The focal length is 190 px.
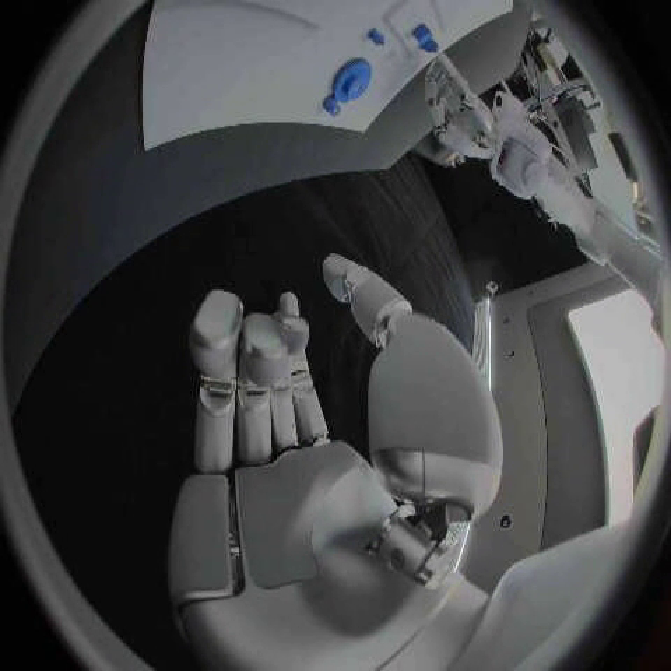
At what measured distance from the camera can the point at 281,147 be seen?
9.27 inches

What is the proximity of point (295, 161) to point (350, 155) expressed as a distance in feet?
0.640

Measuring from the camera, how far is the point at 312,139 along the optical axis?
0.855ft

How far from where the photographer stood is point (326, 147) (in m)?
0.311

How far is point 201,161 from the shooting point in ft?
0.508

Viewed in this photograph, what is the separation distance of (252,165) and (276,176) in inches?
3.16

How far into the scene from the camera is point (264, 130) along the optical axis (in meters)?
0.183

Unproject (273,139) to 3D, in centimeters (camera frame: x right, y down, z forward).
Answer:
(-8.1, -22.4, 20.7)

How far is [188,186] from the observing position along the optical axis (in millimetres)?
168

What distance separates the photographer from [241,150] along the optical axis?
0.186 metres

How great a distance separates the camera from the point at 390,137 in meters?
0.416

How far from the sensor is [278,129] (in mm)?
197

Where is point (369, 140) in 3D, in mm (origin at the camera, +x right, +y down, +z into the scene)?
(102, -398, 379)

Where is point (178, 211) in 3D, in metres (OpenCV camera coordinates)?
(-0.208, -0.134, 0.186)
